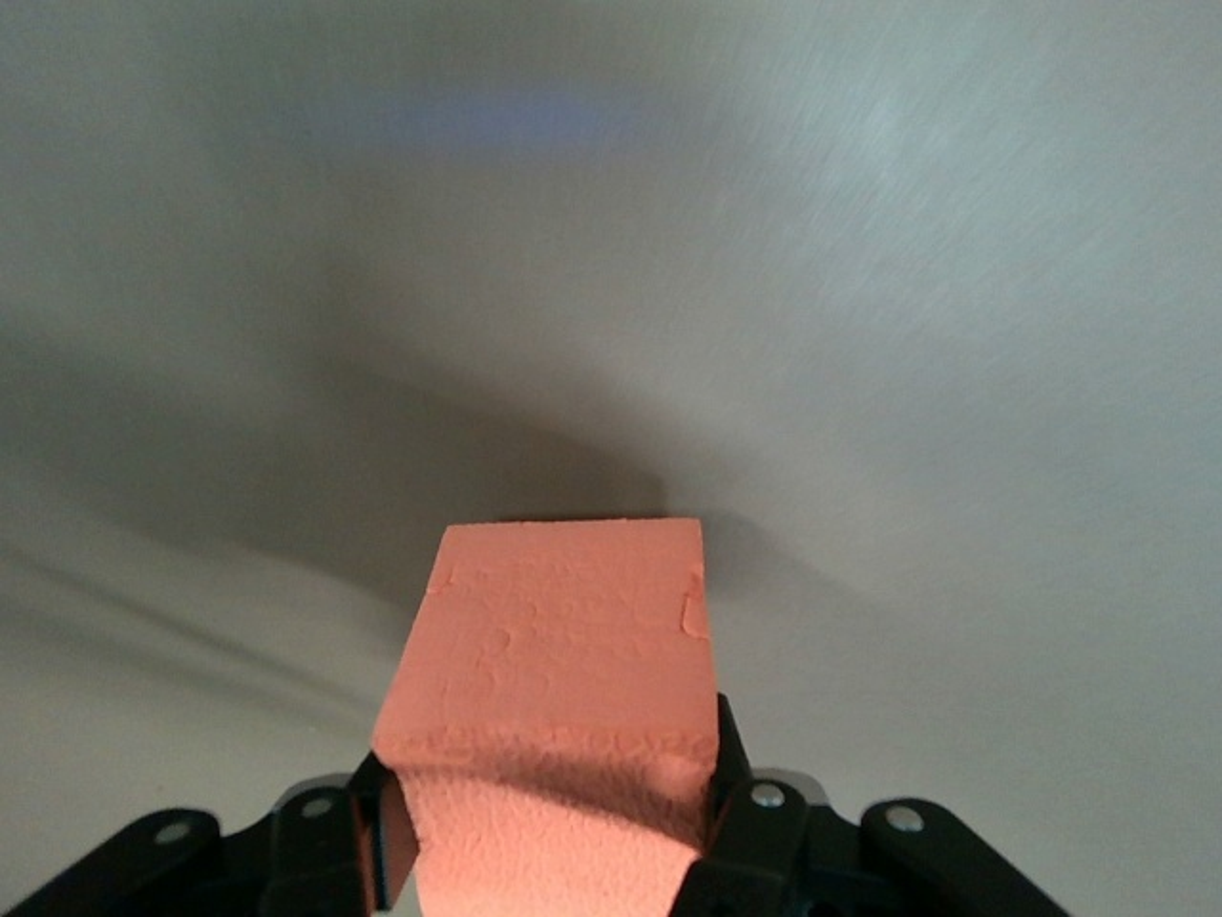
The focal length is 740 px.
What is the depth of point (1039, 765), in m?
0.219
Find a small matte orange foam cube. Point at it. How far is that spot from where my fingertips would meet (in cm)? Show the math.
Where the fingertips would meet: pixel (567, 730), depth ~ 16.4 cm
Small matte orange foam cube: pixel (545, 730), depth ~ 12.6 cm
Forward = object depth - fingertip depth = 12.6 - 16.4 = -3.8 cm
Right of the fingertips ~ -0.1 cm
Down from the fingertips ~ -1.4 cm
Straight-line distance = sqrt(forward**2 + right**2 + down**2) = sqrt((-3.8)**2 + (-0.1)**2 + (-1.4)**2) = 4.1 cm
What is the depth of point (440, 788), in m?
0.129
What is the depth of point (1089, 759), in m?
0.217
